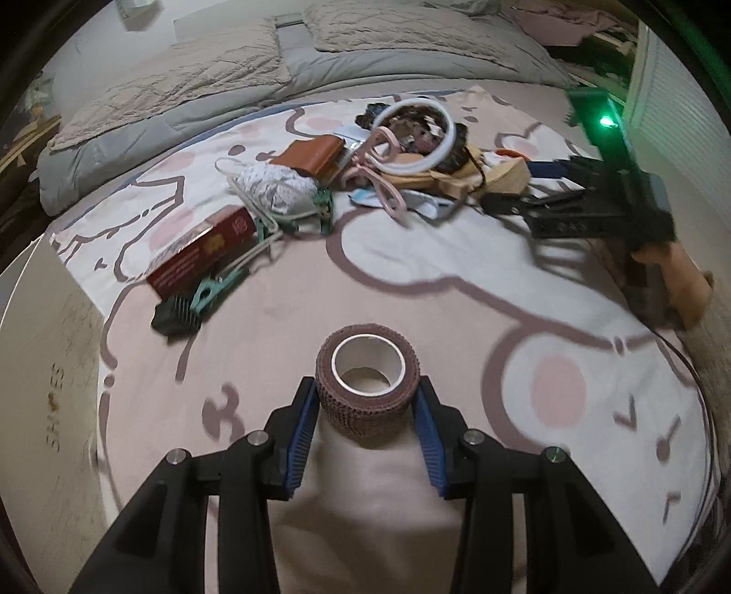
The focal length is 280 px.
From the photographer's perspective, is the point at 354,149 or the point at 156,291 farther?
the point at 354,149

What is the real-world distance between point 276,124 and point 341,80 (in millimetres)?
409

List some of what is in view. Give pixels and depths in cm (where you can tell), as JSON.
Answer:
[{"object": "brown bandage roll", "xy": [367, 389]}, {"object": "red box", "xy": [201, 256], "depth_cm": 16.6}, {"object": "patterned bed sheet", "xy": [457, 256], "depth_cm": 18.5}, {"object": "black brush", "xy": [176, 315], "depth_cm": 15.6}]

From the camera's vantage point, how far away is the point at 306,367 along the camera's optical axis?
0.484 ft

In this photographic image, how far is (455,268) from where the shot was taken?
0.587 ft

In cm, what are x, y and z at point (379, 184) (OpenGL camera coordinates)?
(1.4, 10.5, -21.1)

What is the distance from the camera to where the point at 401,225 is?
0.678 feet

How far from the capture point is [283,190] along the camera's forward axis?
0.20 m

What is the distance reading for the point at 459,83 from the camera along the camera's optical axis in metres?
0.55

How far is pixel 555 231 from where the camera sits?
0.504 feet

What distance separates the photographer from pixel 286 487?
2.44 inches

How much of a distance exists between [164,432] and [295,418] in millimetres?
110

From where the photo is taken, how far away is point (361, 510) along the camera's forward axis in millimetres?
105

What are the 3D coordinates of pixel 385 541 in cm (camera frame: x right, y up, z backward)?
(1.0, -10.3, -9.6)

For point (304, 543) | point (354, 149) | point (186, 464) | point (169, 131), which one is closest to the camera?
point (186, 464)

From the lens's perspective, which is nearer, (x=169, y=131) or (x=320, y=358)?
(x=320, y=358)

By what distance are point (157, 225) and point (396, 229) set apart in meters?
0.27

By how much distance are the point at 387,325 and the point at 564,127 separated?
625mm
